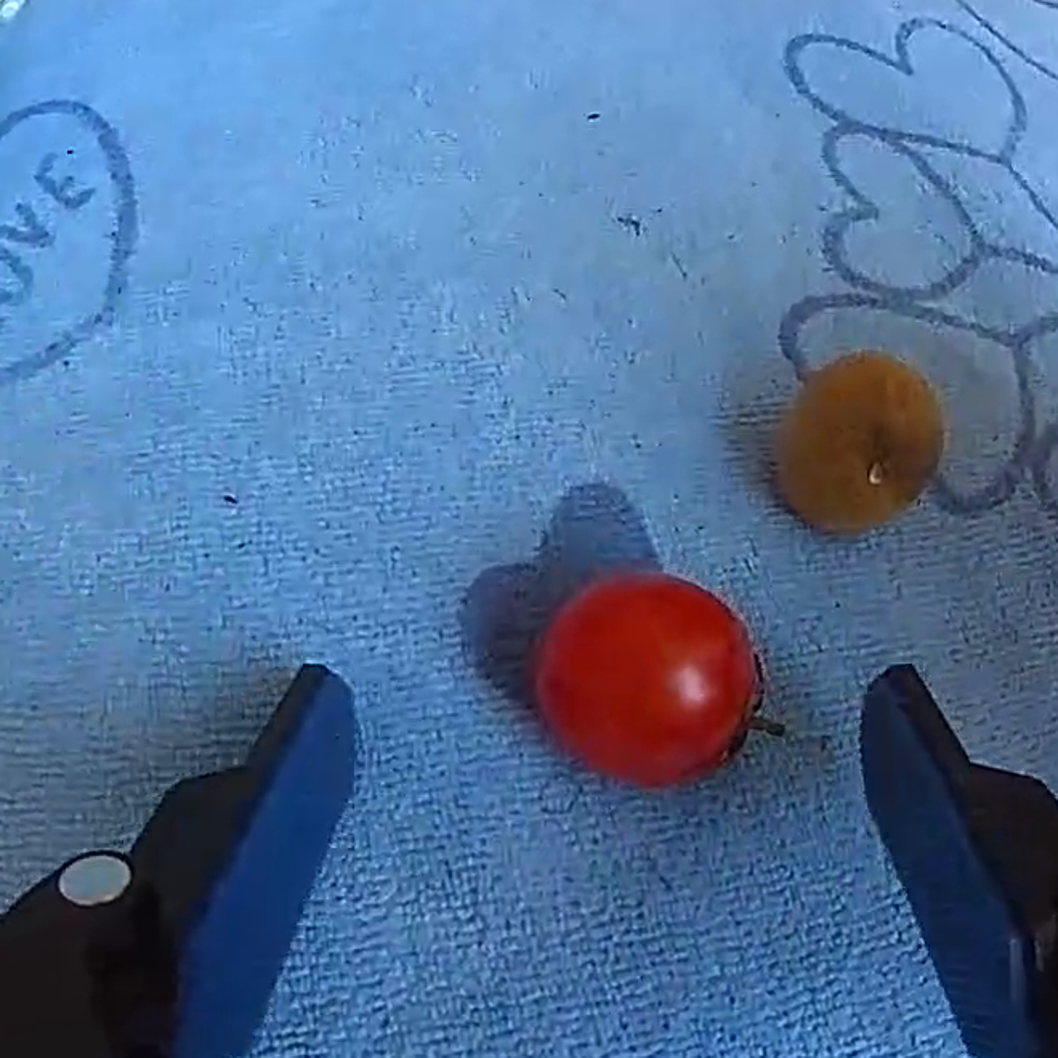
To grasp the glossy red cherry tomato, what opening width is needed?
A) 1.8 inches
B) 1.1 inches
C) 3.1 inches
B
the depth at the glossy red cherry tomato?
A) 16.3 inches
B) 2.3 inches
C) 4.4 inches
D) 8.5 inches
C
